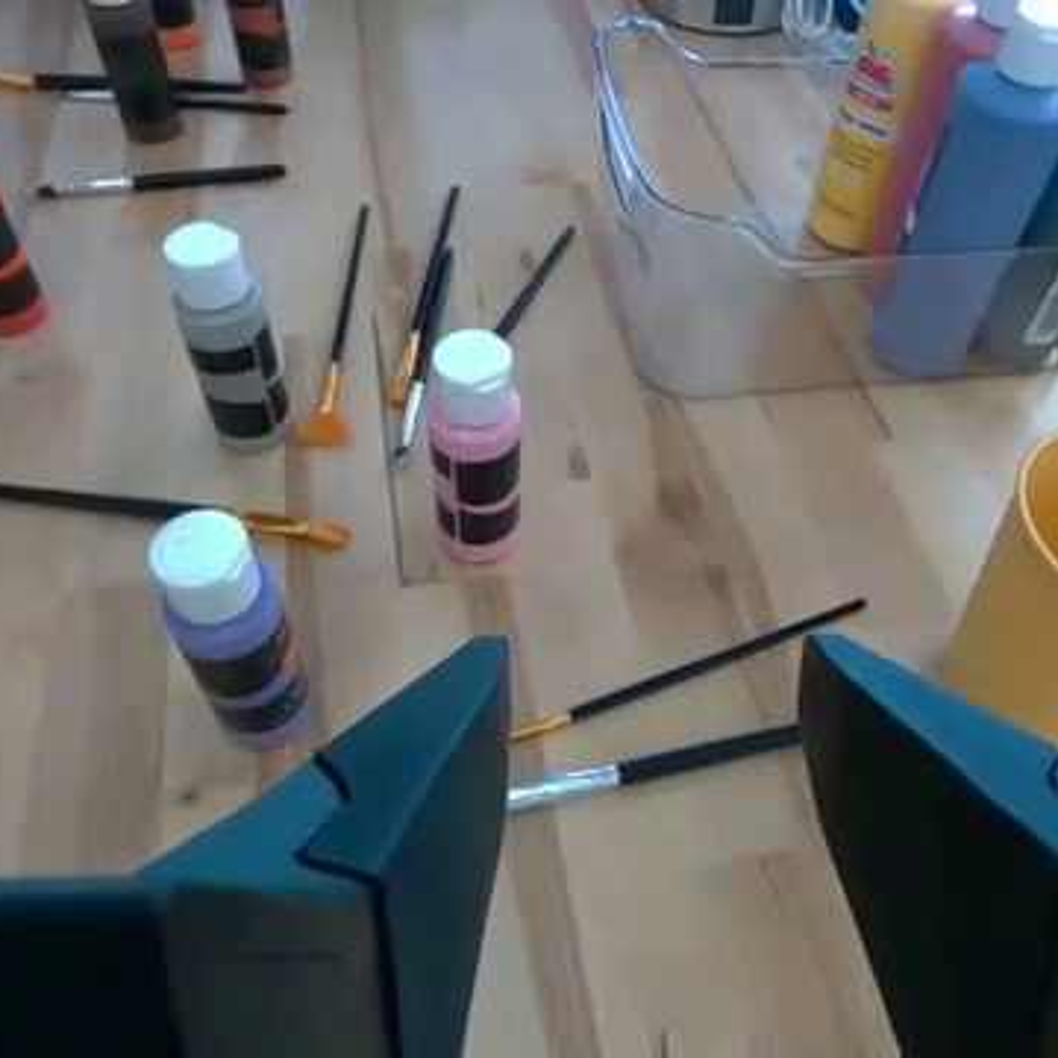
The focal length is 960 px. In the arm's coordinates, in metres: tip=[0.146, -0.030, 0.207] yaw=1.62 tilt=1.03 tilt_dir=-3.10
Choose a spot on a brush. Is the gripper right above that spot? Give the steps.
Brush: pixel (677, 674)
Going straight down, the gripper lands at: (606, 1047)
Gap right in the image ≈ 0.028 m
Gap up in the image ≈ 0.125 m
Image right, in the arm's axes = (cos(yaw), sin(yaw)) = (cos(1.62), sin(1.62)) = (-0.049, 0.999)
Image up, in the arm's axes = (-sin(yaw), cos(yaw)) = (-0.999, -0.049)
Move = gap right · image right + gap up · image up = 0.028 · (-0.049, 0.999) + 0.125 · (-0.999, -0.049) = (-0.126, 0.022) m
Goal = tip + move = (0.146, -0.030) + (-0.126, 0.022) = (0.020, -0.008) m
Distance to move = √((-0.126)² + 0.022²) = 0.128 m
Lined up (within 0.02 m)? 0.128 ≥ 0.02, so no
